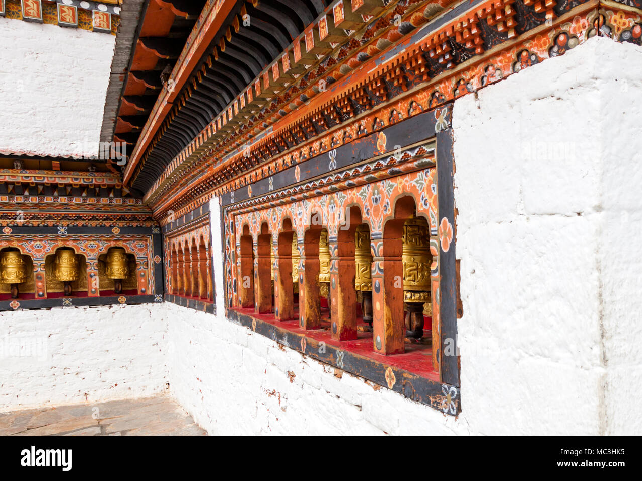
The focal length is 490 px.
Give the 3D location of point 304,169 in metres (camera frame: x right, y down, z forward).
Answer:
(-0.10, -0.41, 2.81)

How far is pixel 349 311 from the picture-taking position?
8.62 feet

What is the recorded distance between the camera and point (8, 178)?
20.8 feet

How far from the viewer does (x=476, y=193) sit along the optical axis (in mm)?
1585

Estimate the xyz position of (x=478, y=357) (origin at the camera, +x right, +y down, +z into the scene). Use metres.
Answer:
(0.52, 0.39, 1.60)

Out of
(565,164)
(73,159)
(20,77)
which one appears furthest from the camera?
(20,77)

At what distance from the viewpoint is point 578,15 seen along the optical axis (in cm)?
122

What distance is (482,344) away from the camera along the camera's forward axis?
1.58 metres

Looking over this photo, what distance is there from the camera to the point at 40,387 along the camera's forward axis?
6.94 meters

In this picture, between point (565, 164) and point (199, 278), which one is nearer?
point (565, 164)

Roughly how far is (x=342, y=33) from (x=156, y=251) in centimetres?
656

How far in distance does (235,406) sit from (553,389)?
3.23 m

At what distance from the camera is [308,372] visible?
9.23ft

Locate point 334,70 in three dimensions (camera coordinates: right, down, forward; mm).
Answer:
(60, -750, 2142)

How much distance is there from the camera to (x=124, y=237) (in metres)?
7.51

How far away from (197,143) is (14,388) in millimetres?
5218

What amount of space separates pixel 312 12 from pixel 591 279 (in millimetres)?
1546

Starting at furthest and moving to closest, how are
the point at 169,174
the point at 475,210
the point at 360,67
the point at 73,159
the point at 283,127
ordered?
the point at 73,159, the point at 169,174, the point at 283,127, the point at 360,67, the point at 475,210

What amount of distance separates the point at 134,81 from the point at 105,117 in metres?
1.27

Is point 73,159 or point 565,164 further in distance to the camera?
point 73,159

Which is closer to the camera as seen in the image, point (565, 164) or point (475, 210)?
point (565, 164)

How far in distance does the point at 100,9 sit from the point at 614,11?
778 cm

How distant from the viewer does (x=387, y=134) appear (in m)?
2.03
